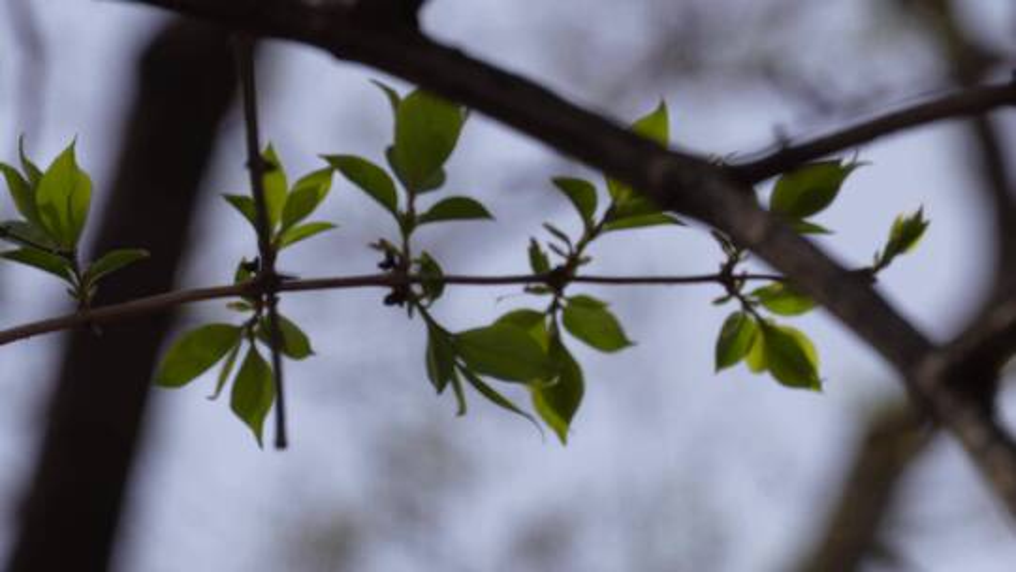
straight-line distance the spot at x=262, y=392 to the green leaf at x=559, y=392:
12.4 centimetres.
depth reading for the dark brown branch at x=260, y=222:
72.5 centimetres.
the dark brown branch at x=260, y=222 ↔ the spot at x=971, y=388 distance:
28.5 centimetres.
the spot at x=262, y=392 camera range:
84.0 centimetres.
distance the spot at x=362, y=42 to the spot at x=761, y=239:
14.9 centimetres.
the green leaf at x=559, y=392 observed depth:
85.1 centimetres.
the spot at x=362, y=42 depth (from camera):
64.1 centimetres.
the spot at x=971, y=388 camera distance:
54.1 centimetres.
